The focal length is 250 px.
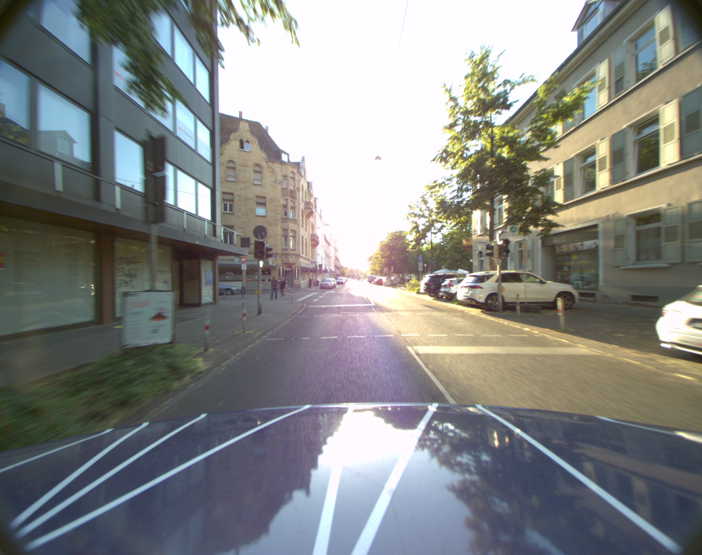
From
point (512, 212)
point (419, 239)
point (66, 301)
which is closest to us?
point (66, 301)

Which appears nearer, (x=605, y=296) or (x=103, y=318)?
(x=103, y=318)

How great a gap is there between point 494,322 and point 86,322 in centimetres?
1285

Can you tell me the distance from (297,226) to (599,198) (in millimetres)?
28111

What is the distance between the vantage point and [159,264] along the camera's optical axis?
31.6 ft

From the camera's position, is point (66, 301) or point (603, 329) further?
point (603, 329)

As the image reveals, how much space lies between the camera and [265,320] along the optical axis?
969 centimetres

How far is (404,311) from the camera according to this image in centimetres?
1159

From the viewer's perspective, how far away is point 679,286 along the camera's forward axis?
30.6 ft

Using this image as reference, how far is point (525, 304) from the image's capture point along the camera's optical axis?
34.3ft

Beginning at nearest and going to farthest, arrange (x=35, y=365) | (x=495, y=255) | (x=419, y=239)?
(x=35, y=365), (x=495, y=255), (x=419, y=239)

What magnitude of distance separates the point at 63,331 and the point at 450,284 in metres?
16.2

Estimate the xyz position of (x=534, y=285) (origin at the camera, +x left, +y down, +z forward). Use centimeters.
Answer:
(-797, 22, 1081)

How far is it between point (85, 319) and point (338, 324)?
734 centimetres

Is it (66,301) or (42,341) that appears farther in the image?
(66,301)

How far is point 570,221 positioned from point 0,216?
21518 mm

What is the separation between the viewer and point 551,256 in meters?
16.2

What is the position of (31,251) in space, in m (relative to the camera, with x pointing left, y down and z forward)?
(7.57, -0.67, 5.81)

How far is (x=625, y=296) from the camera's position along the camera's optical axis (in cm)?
1114

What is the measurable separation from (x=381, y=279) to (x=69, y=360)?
46.8 meters

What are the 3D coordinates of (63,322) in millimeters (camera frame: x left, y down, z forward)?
(7548, 1106, 6444)

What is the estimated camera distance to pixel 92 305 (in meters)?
7.12

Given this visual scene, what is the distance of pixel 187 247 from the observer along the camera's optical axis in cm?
952
